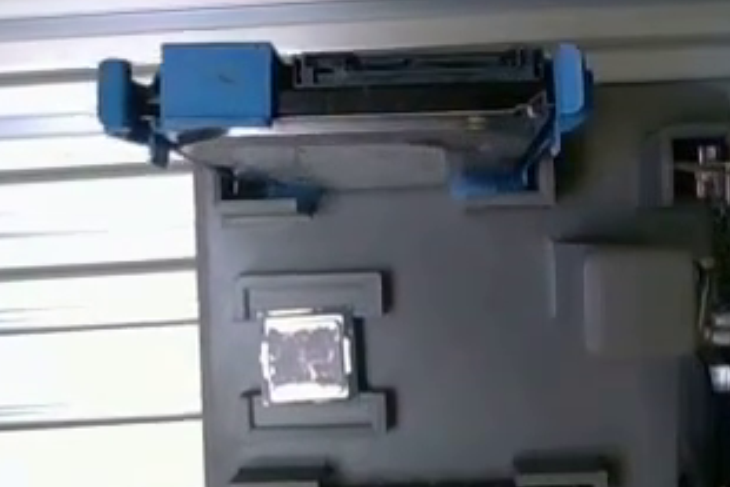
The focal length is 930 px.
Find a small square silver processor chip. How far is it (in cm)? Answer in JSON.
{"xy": [302, 344], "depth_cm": 36.0}
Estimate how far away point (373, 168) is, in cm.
29.9
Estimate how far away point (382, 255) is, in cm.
37.1
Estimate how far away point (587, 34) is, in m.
0.379
